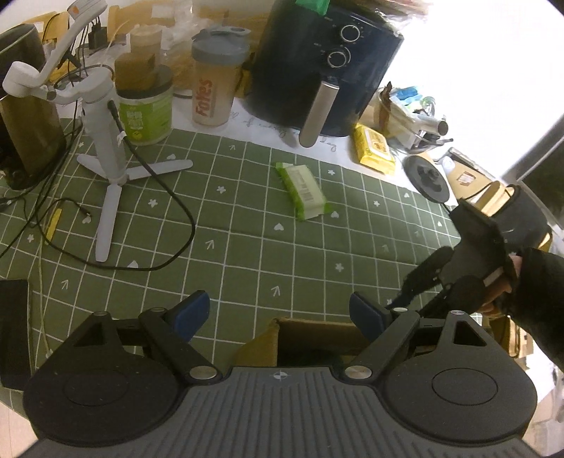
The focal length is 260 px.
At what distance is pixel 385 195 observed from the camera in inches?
19.81

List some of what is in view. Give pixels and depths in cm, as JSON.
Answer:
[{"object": "green-labelled jar", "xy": [145, 109], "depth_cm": 32.6}, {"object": "yellow pack", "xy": [374, 150], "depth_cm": 50.5}, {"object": "shaker bottle", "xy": [215, 81], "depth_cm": 34.7}, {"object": "green checked tablecloth", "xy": [247, 247], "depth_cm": 35.8}, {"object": "green wipes pack", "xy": [305, 190], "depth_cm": 41.1}, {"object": "black air fryer", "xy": [324, 67], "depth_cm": 37.1}]

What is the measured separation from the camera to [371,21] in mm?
287

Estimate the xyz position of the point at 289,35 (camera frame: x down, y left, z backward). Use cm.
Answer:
(-32.8, -1.6, -33.9)

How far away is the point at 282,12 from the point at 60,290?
1.742ft

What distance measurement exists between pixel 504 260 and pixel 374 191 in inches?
12.47

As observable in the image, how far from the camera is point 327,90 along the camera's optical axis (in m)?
0.367

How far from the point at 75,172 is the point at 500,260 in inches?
23.70

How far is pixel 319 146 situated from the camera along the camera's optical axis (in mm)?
513

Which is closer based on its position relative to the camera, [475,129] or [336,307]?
[336,307]

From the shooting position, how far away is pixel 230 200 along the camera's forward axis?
1.266 ft

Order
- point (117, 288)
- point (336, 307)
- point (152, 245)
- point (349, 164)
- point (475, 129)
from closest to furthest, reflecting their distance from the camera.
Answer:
point (117, 288) < point (152, 245) < point (336, 307) < point (349, 164) < point (475, 129)

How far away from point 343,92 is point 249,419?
494 millimetres

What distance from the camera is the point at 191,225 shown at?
0.349 m

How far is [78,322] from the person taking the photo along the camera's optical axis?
0.785 ft

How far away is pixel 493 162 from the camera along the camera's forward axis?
2.826ft

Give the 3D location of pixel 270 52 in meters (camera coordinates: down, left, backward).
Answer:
(-0.322, 0.017, -0.381)
